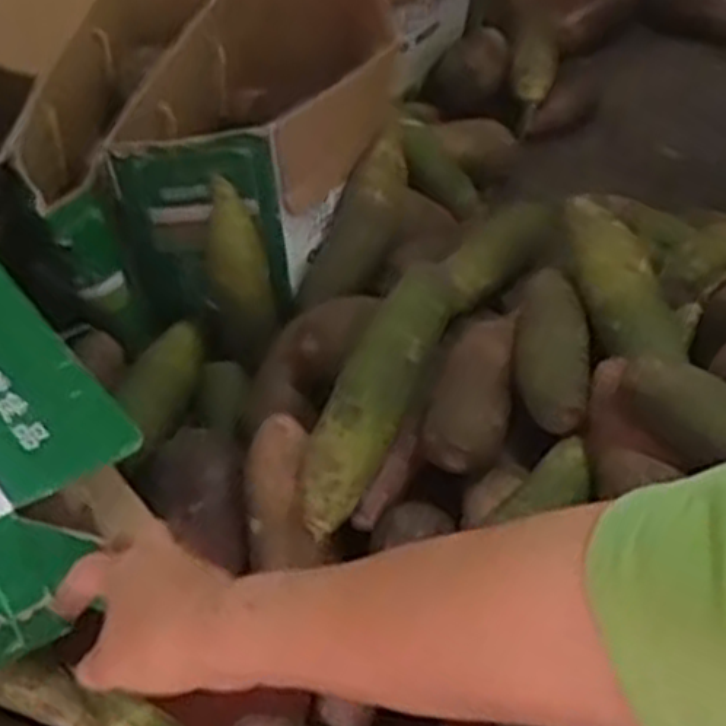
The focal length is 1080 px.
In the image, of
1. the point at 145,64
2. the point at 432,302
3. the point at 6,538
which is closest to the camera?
the point at 6,538

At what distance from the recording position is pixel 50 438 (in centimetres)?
68.5

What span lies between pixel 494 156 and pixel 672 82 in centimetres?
26.5

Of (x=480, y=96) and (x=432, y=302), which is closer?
(x=432, y=302)

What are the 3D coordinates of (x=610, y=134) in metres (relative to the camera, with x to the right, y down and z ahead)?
(0.310, -0.286, 1.356)

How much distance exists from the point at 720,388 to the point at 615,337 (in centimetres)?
12.4

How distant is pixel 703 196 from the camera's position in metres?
1.298

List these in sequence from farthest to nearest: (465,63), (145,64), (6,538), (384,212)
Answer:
(465,63) → (145,64) → (384,212) → (6,538)

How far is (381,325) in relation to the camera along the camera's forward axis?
0.855 metres

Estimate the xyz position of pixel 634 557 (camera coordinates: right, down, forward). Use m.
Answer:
(0.079, 0.057, 0.313)

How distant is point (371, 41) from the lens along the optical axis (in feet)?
3.793

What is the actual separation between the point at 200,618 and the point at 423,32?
3.230 ft

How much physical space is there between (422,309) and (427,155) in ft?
1.151

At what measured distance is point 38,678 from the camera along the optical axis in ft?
2.527

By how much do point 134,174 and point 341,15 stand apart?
0.355 m

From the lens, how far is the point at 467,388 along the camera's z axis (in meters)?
0.816

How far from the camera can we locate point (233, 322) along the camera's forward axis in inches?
37.45

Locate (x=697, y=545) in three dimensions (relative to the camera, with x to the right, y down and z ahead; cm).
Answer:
(9.3, 5.1, 29.6)

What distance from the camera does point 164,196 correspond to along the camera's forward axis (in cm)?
93.9

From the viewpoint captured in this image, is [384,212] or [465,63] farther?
[465,63]

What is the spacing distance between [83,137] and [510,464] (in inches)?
20.41

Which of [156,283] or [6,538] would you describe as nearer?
[6,538]

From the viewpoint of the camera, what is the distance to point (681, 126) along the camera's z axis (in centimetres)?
136.7
